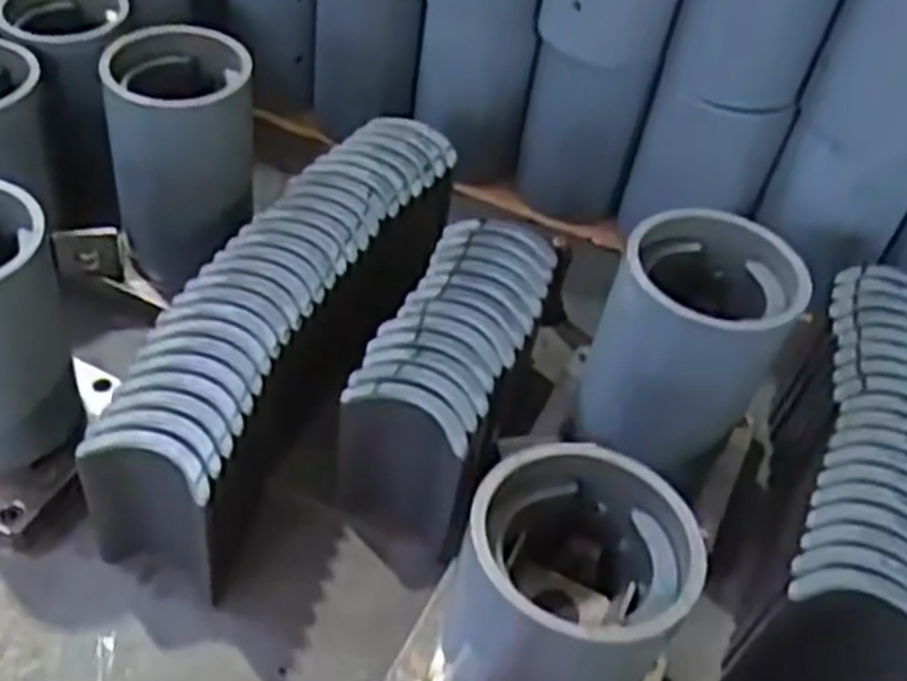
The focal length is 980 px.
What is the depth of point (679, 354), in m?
0.447
